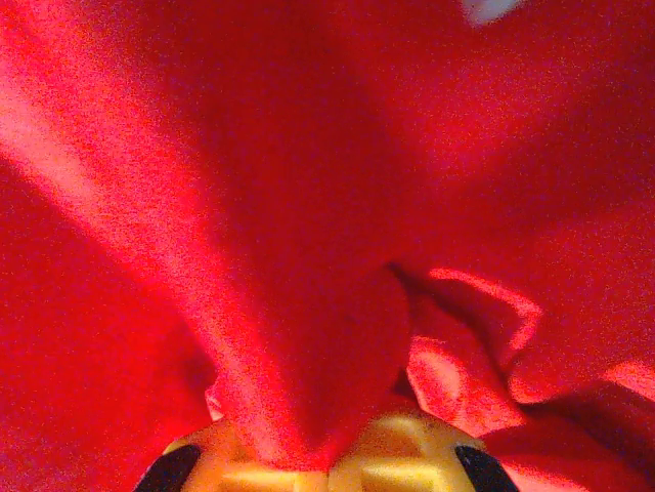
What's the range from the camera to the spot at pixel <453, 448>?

62 millimeters.

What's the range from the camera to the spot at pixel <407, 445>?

68 millimeters.

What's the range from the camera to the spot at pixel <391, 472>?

58 millimeters.

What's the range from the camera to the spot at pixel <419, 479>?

58 millimeters.

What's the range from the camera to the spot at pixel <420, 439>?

67 millimeters.

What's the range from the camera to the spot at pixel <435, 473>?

57 millimeters.

